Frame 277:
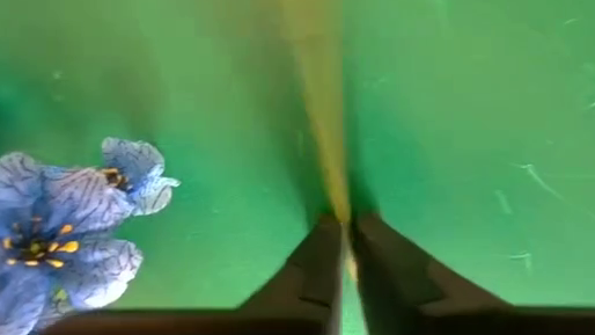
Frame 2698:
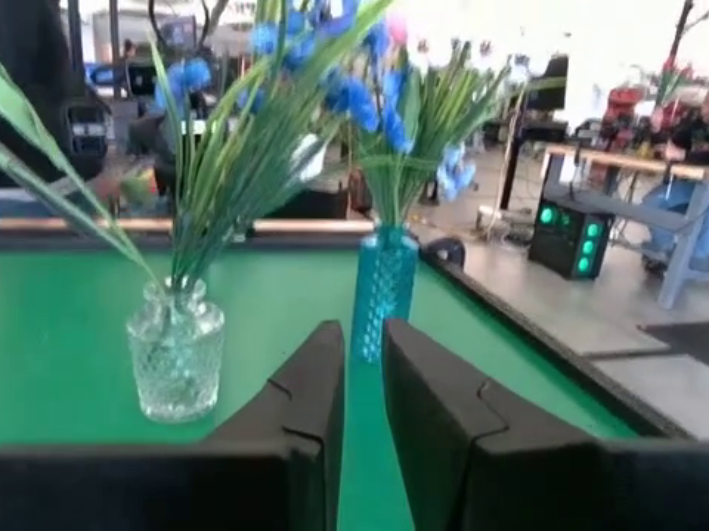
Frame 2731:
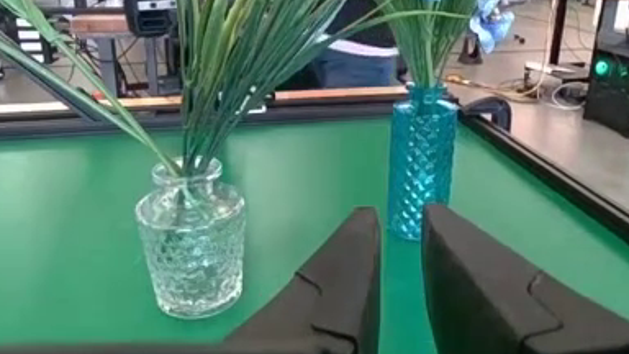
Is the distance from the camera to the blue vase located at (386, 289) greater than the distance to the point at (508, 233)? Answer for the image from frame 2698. No
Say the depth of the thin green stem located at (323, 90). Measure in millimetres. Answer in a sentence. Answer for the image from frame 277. The camera is 92 mm from the thin green stem located at (323, 90).
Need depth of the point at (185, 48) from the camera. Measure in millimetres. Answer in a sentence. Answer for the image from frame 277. The depth is 93 mm.
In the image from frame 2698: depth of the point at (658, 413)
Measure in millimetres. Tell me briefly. Looks like 410 mm.
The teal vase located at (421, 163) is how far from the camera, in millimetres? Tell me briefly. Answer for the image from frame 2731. Around 425 mm.
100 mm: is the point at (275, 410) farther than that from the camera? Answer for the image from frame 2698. No
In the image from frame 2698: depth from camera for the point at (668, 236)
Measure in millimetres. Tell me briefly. Around 3228 mm.
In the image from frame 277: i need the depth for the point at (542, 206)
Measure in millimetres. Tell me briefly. Depth: 96 mm.
